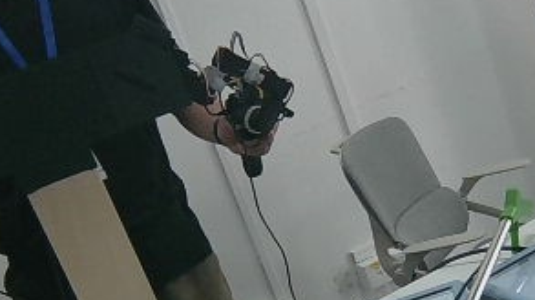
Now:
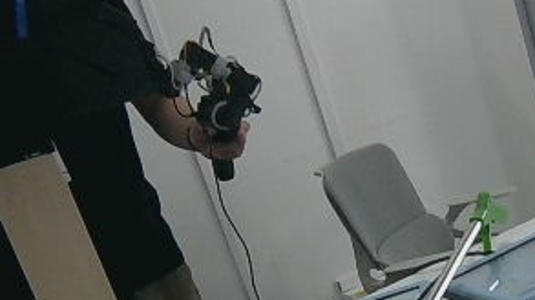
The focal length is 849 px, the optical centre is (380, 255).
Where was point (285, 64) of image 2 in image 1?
[295, 36]
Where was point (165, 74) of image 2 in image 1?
[199, 82]
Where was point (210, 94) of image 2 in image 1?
[241, 95]
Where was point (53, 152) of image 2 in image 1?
[96, 167]
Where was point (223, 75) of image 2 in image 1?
[256, 81]
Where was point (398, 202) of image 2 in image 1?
[414, 176]
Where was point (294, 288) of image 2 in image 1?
[310, 258]
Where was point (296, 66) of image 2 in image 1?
[308, 36]
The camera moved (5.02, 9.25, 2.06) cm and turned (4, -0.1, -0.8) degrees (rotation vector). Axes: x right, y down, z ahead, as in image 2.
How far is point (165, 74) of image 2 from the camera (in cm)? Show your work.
Match in image 1: (199, 82)
Lens distortion: small
With the camera's turn undone = (199, 82) rotated by (-4, 0.1, 0.8) degrees = (205, 141)
Parallax in y = 141 − 74 = 67 px
Pixels from centre = 141 − 255 = -114 px
Depth = (focal length × move down − pixels from centre × move ahead) ÷ parallax = (849 × 9.25 − (-114) × 2.06) ÷ 67 = (7853.25 − (-234.84)) ÷ 67 = 8088.09 ÷ 67 = 120.7 cm
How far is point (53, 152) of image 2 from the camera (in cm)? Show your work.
Match in image 1: (96, 167)
Lens distortion: small
With the camera's turn undone = (96, 167) rotated by (-4, 0.1, 0.8) degrees = (100, 223)
Parallax in y = 223 − 152 = 71 px
Pixels from centre = 223 − 255 = -32 px
Depth = (focal length × move down − pixels from centre × move ahead) ÷ parallax = (849 × 9.25 − (-32) × 2.06) ÷ 71 = (7853.25 − (-65.92)) ÷ 71 = 7919.17 ÷ 71 = 111.5 cm
